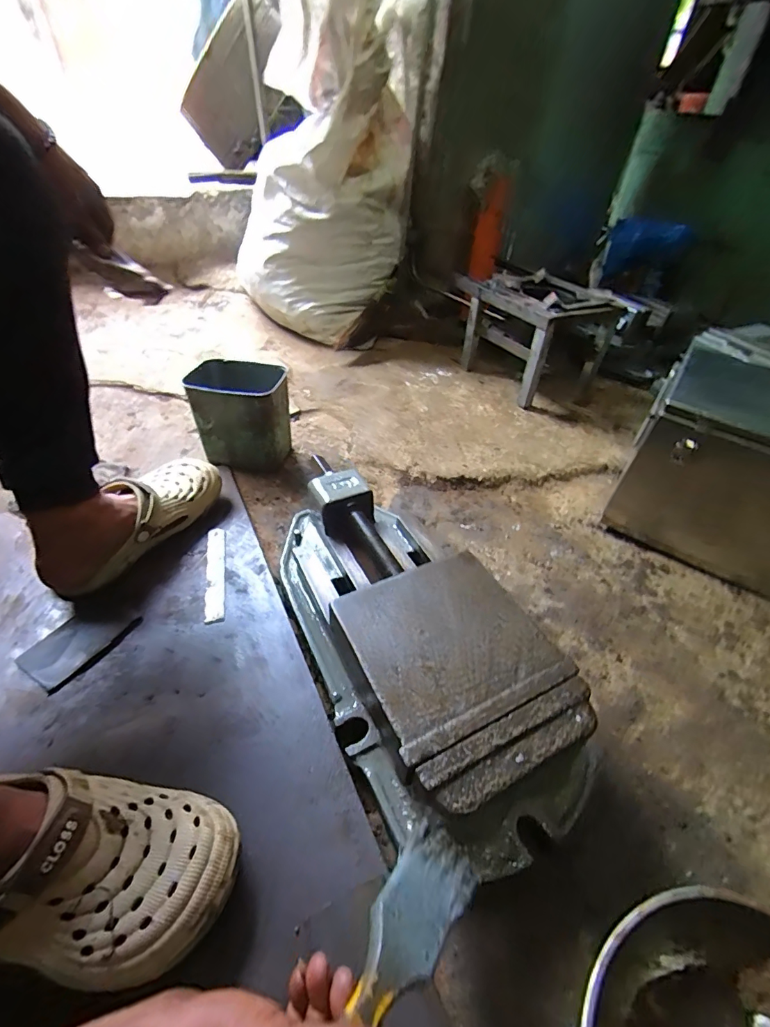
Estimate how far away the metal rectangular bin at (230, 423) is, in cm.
77.4
